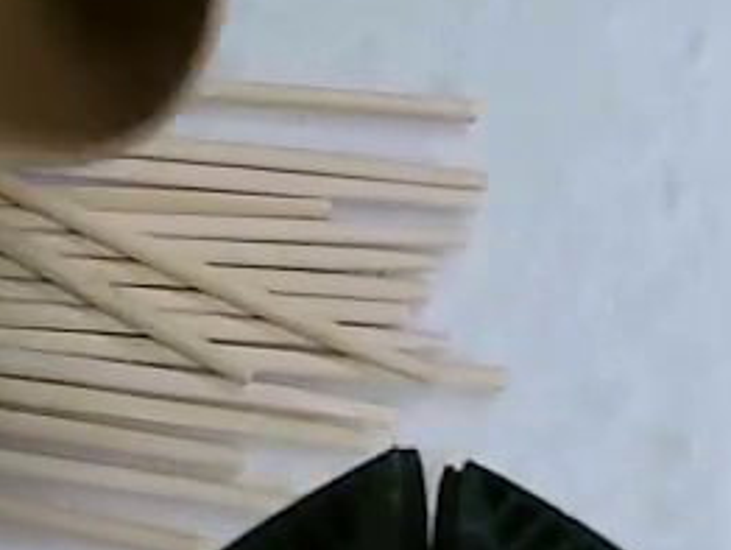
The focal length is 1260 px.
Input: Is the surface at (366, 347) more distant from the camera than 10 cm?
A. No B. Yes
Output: B
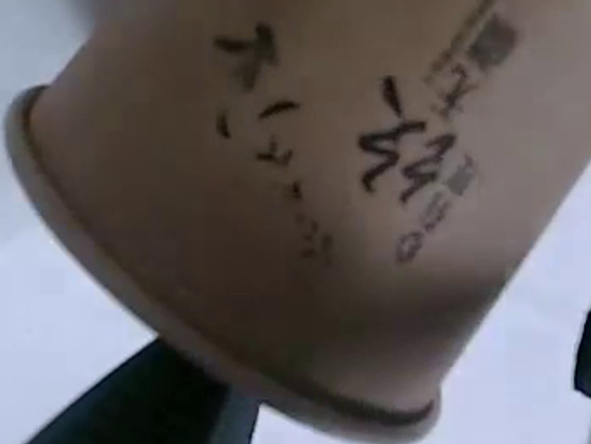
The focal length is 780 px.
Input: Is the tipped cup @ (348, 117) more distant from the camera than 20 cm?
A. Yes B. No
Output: B
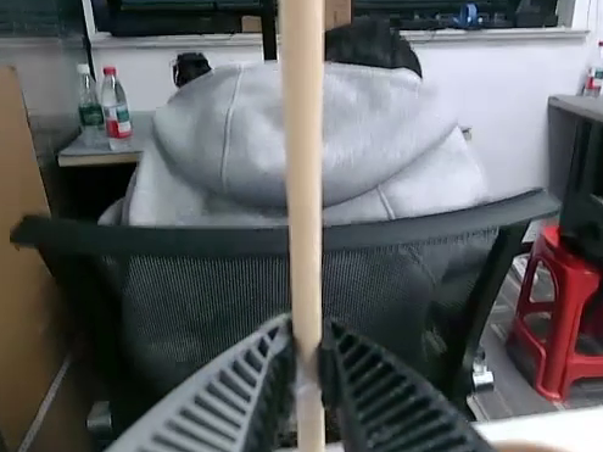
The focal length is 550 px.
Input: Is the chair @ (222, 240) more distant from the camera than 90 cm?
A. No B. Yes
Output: A
